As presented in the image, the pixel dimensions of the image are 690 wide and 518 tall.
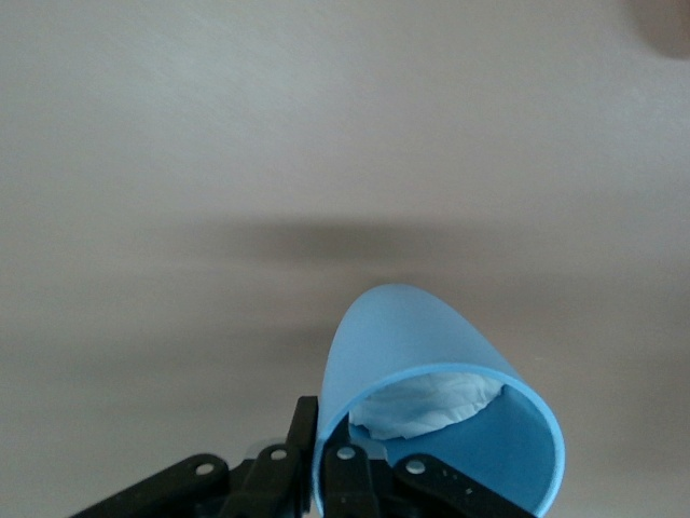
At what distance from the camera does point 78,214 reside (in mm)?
289

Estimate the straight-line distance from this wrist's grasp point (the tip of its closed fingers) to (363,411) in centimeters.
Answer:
4.4

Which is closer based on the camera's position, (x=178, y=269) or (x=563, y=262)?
(x=178, y=269)

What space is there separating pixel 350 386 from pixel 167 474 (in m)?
0.06

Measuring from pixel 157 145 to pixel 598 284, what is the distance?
367 millimetres

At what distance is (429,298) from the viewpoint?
237 millimetres

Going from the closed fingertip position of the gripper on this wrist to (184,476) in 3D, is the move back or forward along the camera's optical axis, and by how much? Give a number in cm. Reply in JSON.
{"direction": "back", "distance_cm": 5.8}

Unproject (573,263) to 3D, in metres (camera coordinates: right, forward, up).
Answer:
(0.188, 0.348, 0.000)

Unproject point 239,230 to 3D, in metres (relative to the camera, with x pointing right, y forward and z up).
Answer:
(-0.079, 0.306, 0.024)

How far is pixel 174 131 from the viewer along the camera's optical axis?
0.928 feet

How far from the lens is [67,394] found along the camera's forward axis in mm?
322

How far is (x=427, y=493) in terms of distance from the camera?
0.327 ft

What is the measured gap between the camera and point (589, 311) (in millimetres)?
363

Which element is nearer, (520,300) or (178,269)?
(178,269)

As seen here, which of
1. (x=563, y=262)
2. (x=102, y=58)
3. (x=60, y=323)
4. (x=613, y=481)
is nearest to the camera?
(x=102, y=58)

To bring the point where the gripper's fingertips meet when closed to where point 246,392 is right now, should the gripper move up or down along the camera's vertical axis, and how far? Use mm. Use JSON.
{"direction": "down", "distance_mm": 43}

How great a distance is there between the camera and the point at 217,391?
0.34m

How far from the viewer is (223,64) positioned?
0.28 m

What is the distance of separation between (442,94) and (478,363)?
0.23m

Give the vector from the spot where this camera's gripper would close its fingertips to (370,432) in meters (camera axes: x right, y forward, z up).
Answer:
(0.021, 0.038, -0.020)

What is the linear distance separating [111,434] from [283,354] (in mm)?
154

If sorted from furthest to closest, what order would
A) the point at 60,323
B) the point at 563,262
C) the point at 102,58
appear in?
the point at 563,262, the point at 60,323, the point at 102,58

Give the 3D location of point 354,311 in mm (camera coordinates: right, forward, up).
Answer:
(3, 226, -26)

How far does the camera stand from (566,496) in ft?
1.37

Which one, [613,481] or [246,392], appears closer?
[246,392]

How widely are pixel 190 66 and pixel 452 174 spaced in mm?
198

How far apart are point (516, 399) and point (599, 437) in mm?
302
